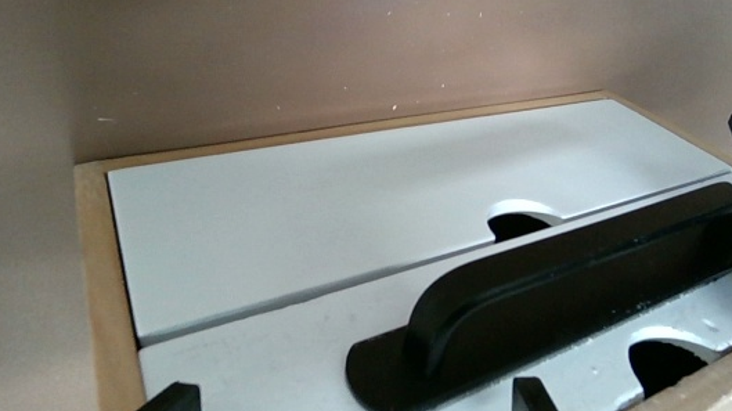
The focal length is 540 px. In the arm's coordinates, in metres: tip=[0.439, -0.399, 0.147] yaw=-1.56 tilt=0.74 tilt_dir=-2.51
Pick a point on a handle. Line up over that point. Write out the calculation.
Handle: at (565, 295)
Spot straight below the gripper: (264, 217)
Offset right in the image ≈ 0.085 m
Offset up in the image ≈ -0.006 m
Image right, in the arm's axes = (cos(yaw), sin(yaw)) = (cos(-1.56), sin(-1.56)) = (0.011, -1.000)
Image up, in the arm's axes = (-sin(yaw), cos(yaw)) = (1.000, 0.011)
Move = offset right * image right + offset up * image up = 0.085 * (0.011, -1.000) + (-0.006) * (1.000, 0.011) = (-0.005, -0.085) m
New position = tip + move = (0.439, -0.399) + (-0.005, -0.085) = (0.434, -0.484) m
Distance to move = sqrt((-0.005)^2 + (-0.085)^2) = 0.085 m
Lined up before moving (within 0.02 m)? 0.085 >= 0.02, so no
